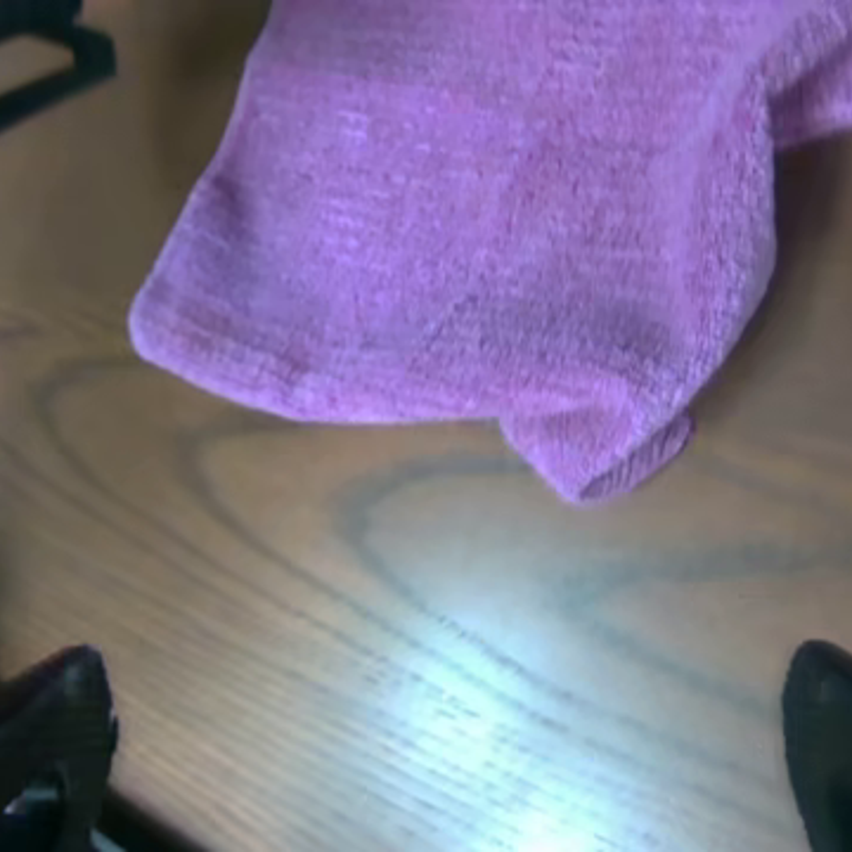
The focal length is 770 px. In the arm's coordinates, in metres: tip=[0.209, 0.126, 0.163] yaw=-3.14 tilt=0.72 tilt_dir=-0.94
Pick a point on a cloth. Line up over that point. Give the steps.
Cloth: at (472, 247)
Spot straight below the gripper: (685, 596)
Gap right in the picture ≈ -0.073 m
Gap up in the picture ≈ 0.127 m
Picture right, in the arm's axes = (cos(yaw), sin(yaw)) = (cos(-3.14), sin(-3.14)) = (-1.000, -0.002)
Picture up, in the arm's axes = (-sin(yaw), cos(yaw)) = (0.002, -1.000)
Move = gap right × picture right + gap up × picture up = -0.073 × (-1.000, -0.002) + 0.127 × (0.002, -1.000) = (0.073, -0.127) m
Goal = tip + move = (0.209, 0.126) + (0.073, -0.127) = (0.282, -0.001) m
Length of the move = √(0.073² + (-0.127)²) = 0.146 m
Lined up to begin with (within 0.02 m)? 0.146 ≥ 0.02, so no
